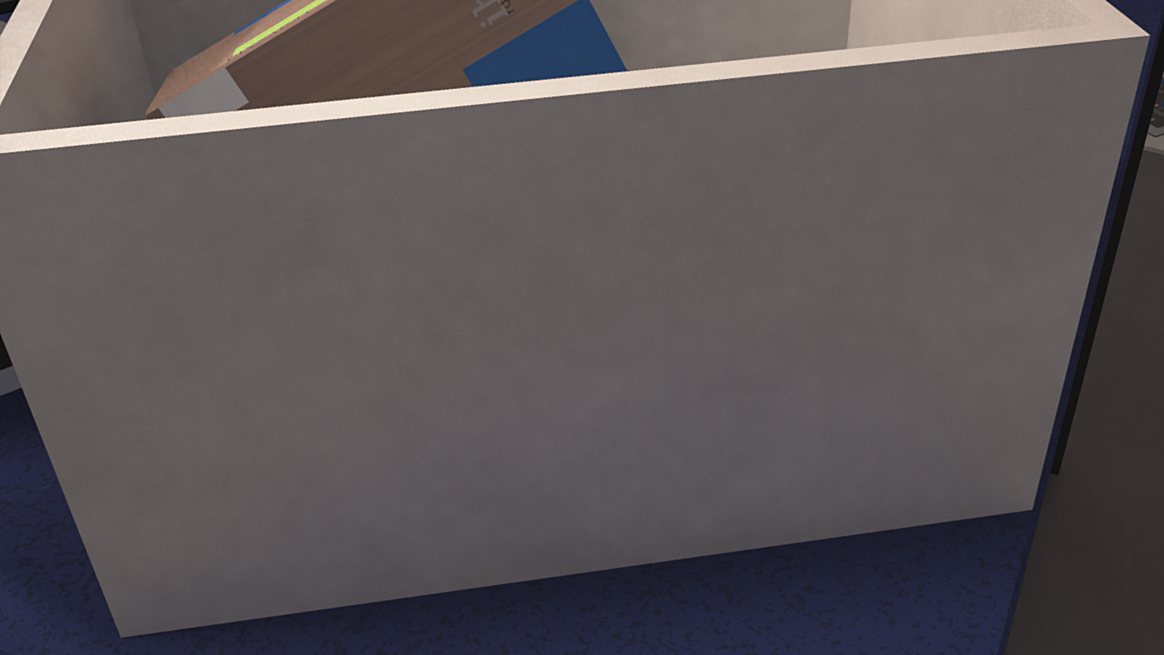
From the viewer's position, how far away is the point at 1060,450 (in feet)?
4.216

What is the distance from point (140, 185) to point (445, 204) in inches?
2.90

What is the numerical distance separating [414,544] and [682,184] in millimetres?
144

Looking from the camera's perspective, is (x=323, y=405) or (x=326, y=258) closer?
(x=326, y=258)

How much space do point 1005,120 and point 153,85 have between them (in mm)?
322

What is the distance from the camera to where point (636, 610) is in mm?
393

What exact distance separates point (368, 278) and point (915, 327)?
159mm

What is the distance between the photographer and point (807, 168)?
0.328 m

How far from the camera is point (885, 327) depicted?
14.32 inches

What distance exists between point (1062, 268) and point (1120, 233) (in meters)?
0.843

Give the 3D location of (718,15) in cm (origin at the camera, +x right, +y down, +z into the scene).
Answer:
(5.5, -12.6, 50.4)

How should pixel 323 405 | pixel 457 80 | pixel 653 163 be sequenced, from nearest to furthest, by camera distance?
pixel 653 163 < pixel 323 405 < pixel 457 80

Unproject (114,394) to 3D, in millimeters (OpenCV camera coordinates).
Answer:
(-126, 18, 337)

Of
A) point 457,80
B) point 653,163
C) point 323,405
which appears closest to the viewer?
point 653,163

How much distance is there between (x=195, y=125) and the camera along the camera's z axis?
299 mm

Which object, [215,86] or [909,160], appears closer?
[909,160]

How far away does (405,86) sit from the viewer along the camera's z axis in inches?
14.94

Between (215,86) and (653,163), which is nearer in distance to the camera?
(653,163)

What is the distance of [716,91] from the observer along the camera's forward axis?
0.310 metres

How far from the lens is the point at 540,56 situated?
383 mm

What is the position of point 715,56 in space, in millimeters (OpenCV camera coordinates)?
(55, -112, 514)

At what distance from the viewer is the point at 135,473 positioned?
354 mm

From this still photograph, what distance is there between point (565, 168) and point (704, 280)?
5.4cm
